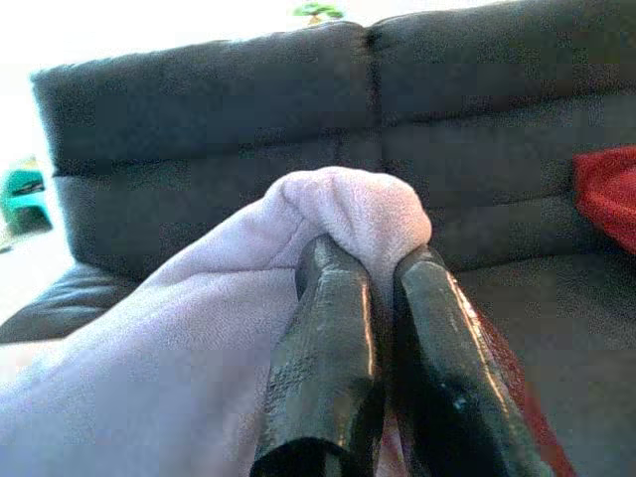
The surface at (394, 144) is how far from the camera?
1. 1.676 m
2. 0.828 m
2

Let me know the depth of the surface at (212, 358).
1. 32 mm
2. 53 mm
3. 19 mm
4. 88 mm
4

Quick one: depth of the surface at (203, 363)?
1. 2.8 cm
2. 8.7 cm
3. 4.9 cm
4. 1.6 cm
2

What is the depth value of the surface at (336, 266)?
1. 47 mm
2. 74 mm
2

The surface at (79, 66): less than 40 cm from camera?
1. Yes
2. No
2

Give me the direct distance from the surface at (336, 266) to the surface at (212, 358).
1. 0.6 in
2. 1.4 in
2

